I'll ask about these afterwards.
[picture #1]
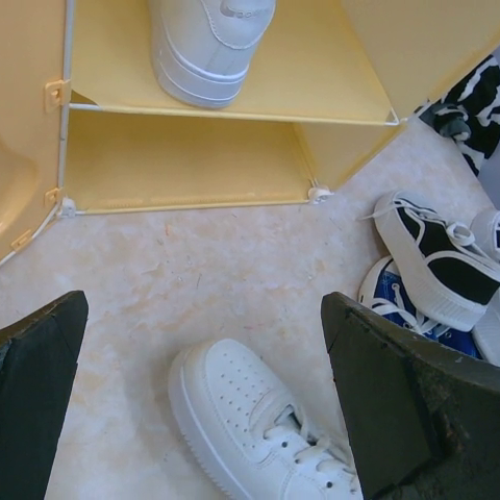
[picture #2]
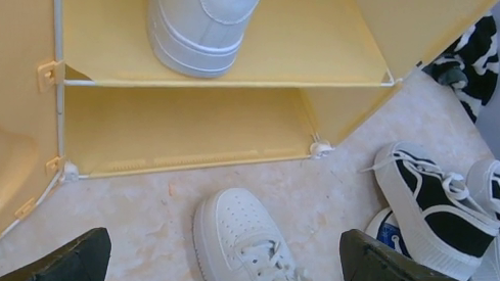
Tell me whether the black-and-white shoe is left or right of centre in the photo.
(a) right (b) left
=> a
